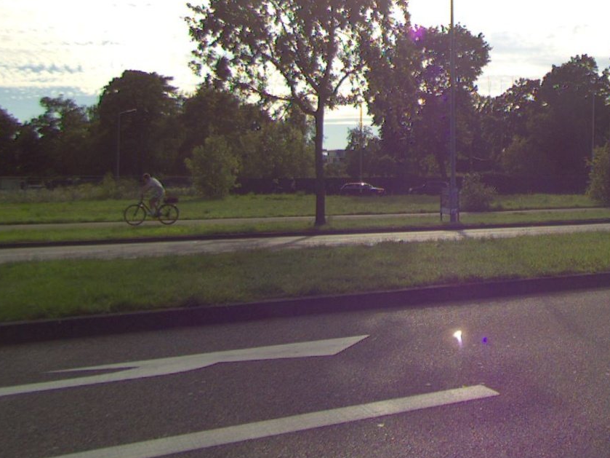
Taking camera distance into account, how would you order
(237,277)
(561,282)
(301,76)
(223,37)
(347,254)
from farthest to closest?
(301,76), (223,37), (347,254), (561,282), (237,277)

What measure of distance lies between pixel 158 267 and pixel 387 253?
2.97 meters

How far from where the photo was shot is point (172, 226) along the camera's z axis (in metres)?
21.6

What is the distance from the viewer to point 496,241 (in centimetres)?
1130

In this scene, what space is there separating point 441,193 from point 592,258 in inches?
652

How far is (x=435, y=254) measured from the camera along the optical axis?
9.82 meters

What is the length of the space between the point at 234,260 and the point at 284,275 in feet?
5.04

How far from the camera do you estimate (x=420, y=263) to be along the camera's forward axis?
873cm

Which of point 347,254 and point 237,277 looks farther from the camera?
point 347,254

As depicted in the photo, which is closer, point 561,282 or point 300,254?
point 561,282

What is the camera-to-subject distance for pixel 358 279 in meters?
7.95

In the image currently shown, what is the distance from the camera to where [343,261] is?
29.4 ft

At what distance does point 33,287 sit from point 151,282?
107 centimetres

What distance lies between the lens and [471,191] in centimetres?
3336

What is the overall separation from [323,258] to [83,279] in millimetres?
2891

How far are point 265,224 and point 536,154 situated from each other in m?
60.1

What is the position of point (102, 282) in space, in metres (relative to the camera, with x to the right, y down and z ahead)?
(-1.94, 0.48, 7.69)

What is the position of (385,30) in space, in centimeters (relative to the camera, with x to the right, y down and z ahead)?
(265, -634, 2344)

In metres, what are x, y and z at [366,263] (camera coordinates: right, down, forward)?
(0.76, 0.41, 8.72)

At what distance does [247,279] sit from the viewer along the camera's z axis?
308 inches

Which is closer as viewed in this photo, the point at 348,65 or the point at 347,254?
the point at 347,254

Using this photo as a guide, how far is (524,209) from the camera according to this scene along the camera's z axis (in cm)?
2881

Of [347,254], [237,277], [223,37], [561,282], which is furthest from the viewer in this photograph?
[223,37]
